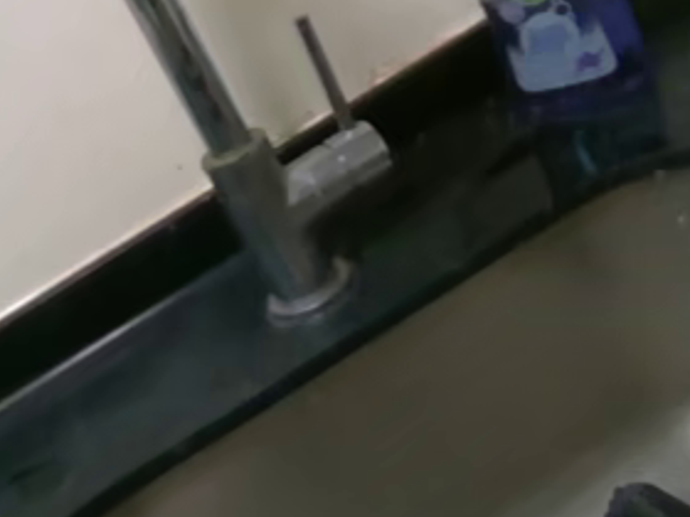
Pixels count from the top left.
### How much farther into the scene does the blue soap bottle at pixel <555, 11> lie than the faucet at pixel <171, 35>?
A: 0.114 meters
B: 0.243 meters
C: 0.054 meters
D: 0.517 meters
A

### Tell me if pixel <434, 432> is beyond 0.7 meters from the camera.
A: Yes
B: No
B

### Which is closer to the camera if you compare pixel <232, 168> and pixel <550, 404>?
A: pixel <550, 404>
B: pixel <232, 168>
B

### Please verify whether the lens is less than 0.8 meters from pixel <72, 72>.
A: No
B: Yes
B

### In this picture, how far from the camera is pixel <634, 267>?
A: 0.466 meters
B: 0.319 meters
A

